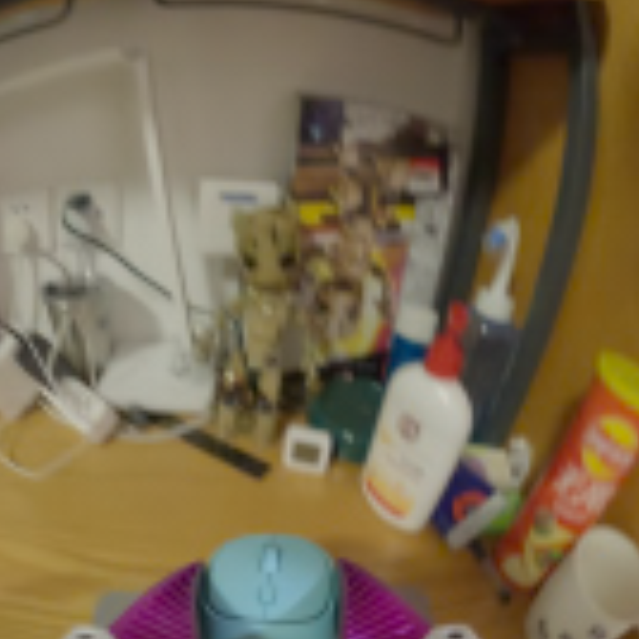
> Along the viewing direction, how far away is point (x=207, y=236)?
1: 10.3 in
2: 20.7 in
2
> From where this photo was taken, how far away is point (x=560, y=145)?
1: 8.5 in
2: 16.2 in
2
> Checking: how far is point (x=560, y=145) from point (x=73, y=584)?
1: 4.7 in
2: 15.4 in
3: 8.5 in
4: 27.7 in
4
